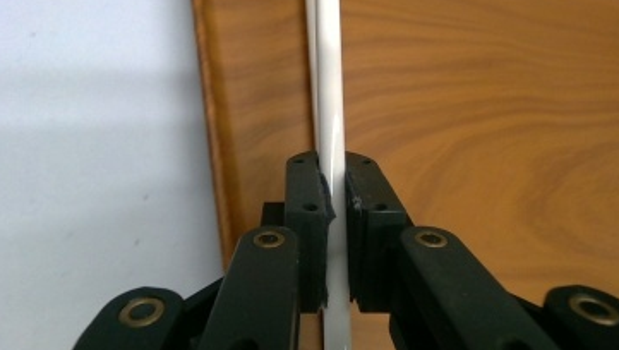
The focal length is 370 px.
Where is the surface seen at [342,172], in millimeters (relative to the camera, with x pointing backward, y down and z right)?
(-101, -1, 9)

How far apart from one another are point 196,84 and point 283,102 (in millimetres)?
30

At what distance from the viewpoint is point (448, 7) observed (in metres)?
0.176

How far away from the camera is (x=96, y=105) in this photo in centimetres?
10.9

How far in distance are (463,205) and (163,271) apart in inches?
4.37

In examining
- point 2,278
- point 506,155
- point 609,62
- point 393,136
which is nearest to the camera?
point 2,278

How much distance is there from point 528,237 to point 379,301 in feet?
0.338

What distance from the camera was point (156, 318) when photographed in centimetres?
5.7

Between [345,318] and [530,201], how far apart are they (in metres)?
0.111

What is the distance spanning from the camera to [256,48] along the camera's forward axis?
5.16 inches

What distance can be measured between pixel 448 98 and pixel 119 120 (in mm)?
127

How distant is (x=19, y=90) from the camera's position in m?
0.102

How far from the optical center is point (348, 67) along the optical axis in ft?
0.474

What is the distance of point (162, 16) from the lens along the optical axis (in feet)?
0.410

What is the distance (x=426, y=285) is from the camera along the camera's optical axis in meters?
0.062

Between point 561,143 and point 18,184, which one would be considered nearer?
point 18,184

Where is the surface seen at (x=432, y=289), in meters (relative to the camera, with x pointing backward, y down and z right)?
(-0.060, 0.019, 0.020)

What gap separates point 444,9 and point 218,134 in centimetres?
12.6

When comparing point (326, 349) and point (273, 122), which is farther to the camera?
point (273, 122)

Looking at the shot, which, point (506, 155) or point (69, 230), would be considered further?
point (506, 155)

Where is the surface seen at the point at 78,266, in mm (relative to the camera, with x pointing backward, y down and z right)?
(-95, 24, -60)

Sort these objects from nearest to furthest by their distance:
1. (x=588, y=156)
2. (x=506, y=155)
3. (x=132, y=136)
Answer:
(x=132, y=136) < (x=506, y=155) < (x=588, y=156)

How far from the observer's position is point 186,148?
4.53 inches
